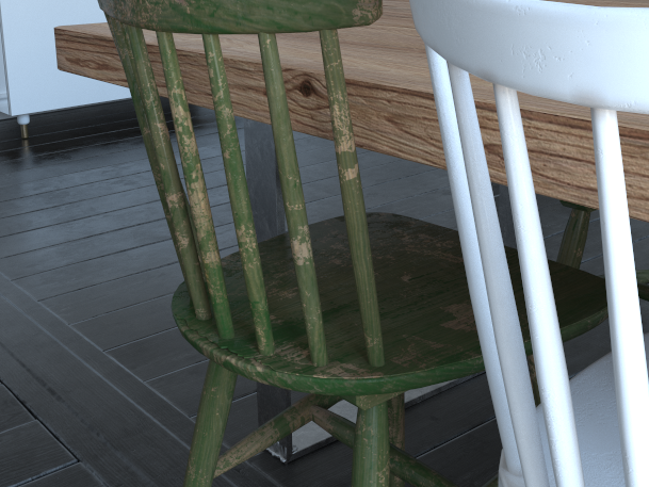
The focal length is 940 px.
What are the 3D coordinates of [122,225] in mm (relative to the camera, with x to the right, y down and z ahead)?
(-591, -53, 2742)

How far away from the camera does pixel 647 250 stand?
2.43 meters

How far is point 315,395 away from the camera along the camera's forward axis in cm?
128

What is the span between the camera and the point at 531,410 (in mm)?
661

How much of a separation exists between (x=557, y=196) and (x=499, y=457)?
3.22 feet

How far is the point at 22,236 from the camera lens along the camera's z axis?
8.77 feet

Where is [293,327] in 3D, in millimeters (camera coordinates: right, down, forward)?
(-32, 86, 992)

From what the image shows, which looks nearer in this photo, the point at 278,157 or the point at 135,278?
the point at 278,157

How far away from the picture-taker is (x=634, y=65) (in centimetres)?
43

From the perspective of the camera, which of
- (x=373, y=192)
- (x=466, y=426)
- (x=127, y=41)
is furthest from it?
(x=373, y=192)

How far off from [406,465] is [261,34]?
59 cm

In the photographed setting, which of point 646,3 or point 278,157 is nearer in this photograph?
point 278,157

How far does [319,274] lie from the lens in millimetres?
1131

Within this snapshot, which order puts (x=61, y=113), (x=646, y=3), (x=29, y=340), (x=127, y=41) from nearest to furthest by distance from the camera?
(x=127, y=41)
(x=646, y=3)
(x=29, y=340)
(x=61, y=113)

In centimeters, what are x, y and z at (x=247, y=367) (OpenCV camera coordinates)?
(-7, 12, 92)

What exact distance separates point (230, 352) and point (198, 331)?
2.2 inches

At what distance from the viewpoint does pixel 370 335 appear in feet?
2.90

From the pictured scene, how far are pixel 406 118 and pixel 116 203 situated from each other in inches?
90.4

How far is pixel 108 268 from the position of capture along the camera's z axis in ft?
7.93

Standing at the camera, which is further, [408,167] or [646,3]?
[408,167]

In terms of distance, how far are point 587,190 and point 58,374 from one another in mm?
1430

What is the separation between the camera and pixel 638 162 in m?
0.61

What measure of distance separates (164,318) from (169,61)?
52.4 inches
